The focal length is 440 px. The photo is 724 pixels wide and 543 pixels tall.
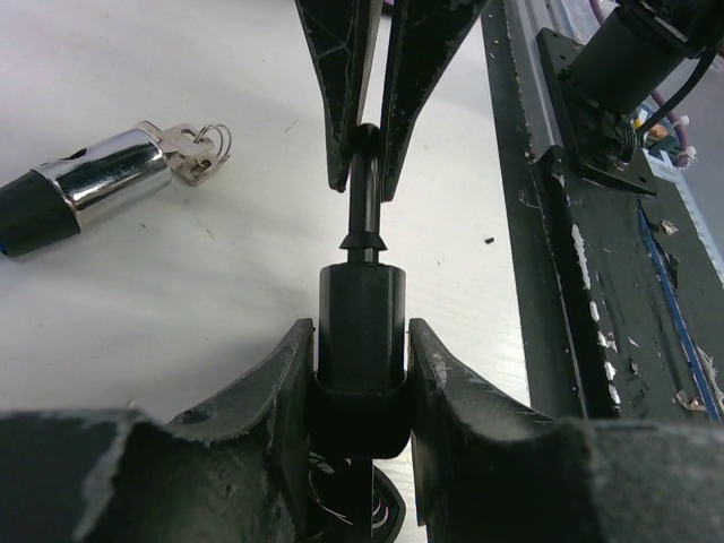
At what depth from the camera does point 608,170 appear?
30.4 cm

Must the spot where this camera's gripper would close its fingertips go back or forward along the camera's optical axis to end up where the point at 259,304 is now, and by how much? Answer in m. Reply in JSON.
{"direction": "forward", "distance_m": 0.021}

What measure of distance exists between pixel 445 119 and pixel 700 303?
0.193 m

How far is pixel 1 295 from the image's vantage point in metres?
0.141

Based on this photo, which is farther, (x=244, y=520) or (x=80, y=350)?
(x=80, y=350)

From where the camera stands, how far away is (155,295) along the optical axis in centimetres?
15.8

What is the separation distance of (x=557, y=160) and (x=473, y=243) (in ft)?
0.403

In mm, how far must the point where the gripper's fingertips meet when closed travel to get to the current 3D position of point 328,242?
61

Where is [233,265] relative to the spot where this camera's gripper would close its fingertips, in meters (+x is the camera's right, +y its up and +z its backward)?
(-0.051, 0.021, -0.027)

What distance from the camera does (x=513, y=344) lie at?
204mm

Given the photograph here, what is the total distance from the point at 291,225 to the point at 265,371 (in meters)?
0.107

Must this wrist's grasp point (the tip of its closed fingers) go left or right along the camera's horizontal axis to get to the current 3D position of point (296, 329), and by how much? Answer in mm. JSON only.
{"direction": "left", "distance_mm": 19}

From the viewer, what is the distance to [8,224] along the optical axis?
0.136 m

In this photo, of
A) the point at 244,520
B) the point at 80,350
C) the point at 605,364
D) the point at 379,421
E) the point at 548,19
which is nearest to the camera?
the point at 244,520

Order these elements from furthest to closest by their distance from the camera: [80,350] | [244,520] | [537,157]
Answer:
[537,157], [80,350], [244,520]

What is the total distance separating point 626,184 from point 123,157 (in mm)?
307

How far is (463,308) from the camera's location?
205mm

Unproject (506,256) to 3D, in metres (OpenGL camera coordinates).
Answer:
(0.073, 0.008, -0.235)

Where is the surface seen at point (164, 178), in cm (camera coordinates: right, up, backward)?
(-8.0, 3.6, -17.1)

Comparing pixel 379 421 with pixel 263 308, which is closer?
pixel 379 421

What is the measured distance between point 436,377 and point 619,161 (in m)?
0.294

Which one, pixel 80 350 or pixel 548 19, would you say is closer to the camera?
pixel 80 350

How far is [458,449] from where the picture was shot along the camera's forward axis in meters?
0.068

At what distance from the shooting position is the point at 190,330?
0.510 ft

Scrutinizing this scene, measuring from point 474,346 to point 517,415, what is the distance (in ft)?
0.414

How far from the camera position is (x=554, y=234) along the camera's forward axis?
28.1 cm

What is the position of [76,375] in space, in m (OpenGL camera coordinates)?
(-0.091, -0.032, -0.136)
